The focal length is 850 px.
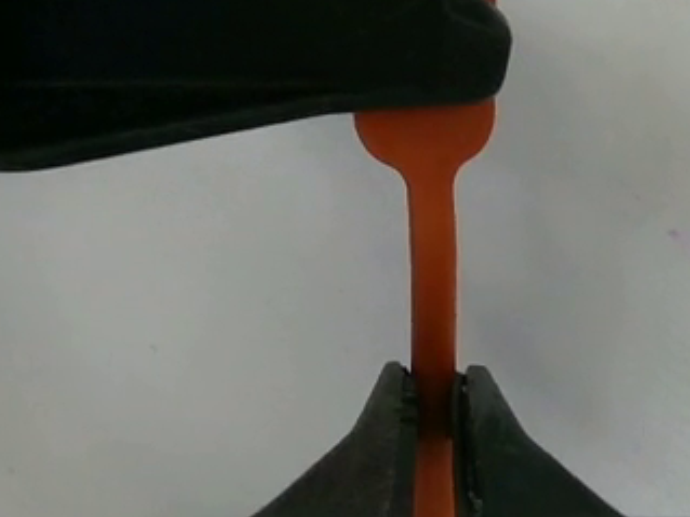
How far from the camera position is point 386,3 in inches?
4.41

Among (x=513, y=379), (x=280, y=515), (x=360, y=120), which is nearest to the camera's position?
(x=280, y=515)

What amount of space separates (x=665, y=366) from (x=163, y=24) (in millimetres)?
194

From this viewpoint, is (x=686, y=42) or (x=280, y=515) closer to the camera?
(x=280, y=515)

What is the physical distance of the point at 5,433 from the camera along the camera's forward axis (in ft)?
1.184

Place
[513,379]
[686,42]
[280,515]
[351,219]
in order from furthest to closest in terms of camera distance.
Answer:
[351,219], [513,379], [686,42], [280,515]

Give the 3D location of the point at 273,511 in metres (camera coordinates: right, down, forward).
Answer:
(-0.007, 0.026, 0.088)

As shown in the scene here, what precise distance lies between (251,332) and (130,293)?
0.175 feet

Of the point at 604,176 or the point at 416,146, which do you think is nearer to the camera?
the point at 416,146

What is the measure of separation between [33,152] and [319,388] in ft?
0.665

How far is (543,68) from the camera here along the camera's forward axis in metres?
0.259

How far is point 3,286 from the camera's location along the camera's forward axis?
356mm

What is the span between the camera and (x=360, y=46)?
0.377 feet

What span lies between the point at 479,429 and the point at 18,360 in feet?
0.946

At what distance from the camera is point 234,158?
1.010ft

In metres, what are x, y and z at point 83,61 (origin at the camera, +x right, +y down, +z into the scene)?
(-0.032, -0.024, 0.108)

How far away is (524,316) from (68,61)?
0.614ft

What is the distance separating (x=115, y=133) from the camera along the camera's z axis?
0.364ft

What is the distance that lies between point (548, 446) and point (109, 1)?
0.206 m

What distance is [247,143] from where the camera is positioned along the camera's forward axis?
1.002 feet

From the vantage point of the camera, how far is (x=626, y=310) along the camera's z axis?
25.3 cm

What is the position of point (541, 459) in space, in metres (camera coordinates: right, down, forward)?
(0.023, 0.023, 0.098)

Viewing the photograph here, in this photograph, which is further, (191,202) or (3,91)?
(191,202)
